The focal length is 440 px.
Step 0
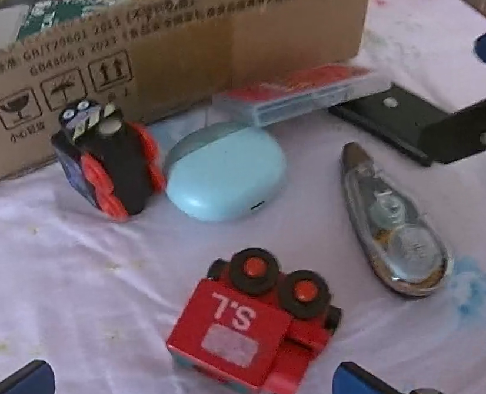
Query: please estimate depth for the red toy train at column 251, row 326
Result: I'd estimate 14.1 cm.
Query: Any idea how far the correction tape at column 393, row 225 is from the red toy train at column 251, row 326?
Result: 8.9 cm or so.
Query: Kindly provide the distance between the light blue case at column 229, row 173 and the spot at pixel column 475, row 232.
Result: Close to 13.0 cm.
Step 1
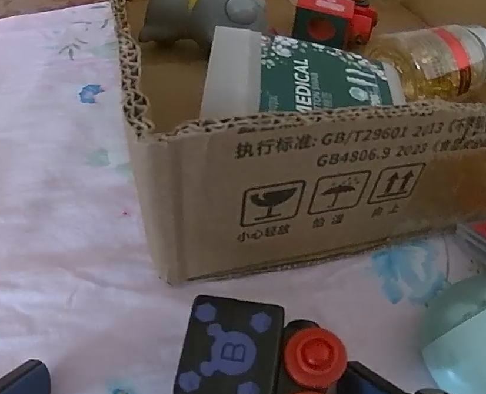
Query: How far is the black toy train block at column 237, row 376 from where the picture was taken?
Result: The camera is 11.7 cm from the black toy train block at column 237, row 376.
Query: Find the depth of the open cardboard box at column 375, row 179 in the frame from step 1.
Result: It's 14.3 cm away.
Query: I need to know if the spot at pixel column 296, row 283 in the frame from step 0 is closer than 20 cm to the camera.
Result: yep
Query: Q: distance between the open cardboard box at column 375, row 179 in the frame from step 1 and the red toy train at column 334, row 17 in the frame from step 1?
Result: About 14.9 cm, straight-line.
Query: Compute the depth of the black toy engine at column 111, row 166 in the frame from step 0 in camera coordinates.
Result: About 16.7 cm from the camera.
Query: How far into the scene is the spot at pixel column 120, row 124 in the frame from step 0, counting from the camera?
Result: About 16.3 cm from the camera.
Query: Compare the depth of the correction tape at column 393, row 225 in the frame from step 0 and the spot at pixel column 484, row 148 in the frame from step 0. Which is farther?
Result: The correction tape at column 393, row 225 in the frame from step 0, it's more distant.
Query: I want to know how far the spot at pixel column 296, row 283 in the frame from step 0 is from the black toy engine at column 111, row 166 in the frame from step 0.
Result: 8.3 cm or so.
